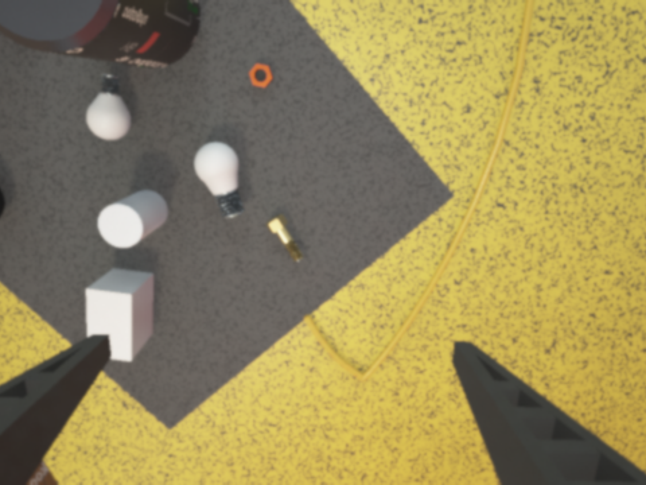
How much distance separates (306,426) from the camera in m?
0.391

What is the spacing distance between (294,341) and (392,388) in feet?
0.286

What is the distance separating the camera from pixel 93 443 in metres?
0.403

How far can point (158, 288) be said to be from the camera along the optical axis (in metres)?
0.358

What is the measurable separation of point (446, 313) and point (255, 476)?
0.216 meters

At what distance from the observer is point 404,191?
33.1cm

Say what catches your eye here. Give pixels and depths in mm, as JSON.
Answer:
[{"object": "bulb", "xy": [221, 177], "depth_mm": 306}, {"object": "bolt", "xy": [284, 235], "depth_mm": 333}, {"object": "cylinder", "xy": [132, 218], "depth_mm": 294}, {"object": "block", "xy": [121, 310], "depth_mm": 320}, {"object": "nut", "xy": [253, 76], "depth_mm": 305}]

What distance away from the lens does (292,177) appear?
33.1cm

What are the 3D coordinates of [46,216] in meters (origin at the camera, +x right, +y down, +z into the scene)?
(-0.200, -0.019, 0.344)

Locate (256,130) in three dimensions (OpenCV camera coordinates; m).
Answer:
(-0.045, -0.076, 0.322)

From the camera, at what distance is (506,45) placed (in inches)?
11.91

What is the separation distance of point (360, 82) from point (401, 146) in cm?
5.0

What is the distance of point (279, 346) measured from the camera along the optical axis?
370 mm

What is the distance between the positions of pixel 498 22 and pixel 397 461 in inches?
13.32

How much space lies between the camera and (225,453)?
401mm
